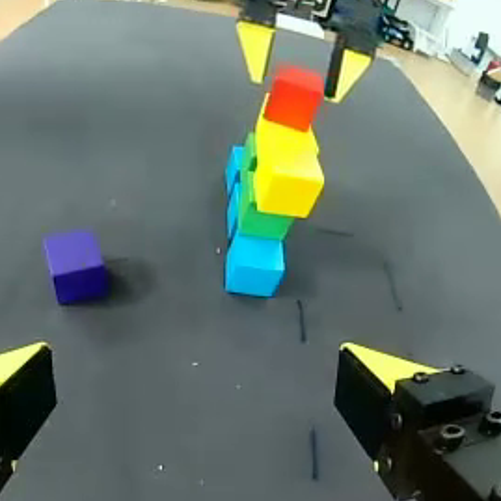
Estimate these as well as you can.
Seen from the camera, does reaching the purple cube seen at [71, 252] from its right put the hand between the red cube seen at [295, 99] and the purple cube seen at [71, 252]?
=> yes
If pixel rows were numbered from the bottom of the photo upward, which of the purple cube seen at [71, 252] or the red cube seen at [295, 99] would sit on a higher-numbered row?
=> the red cube
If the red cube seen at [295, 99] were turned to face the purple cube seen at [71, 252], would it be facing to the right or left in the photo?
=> left
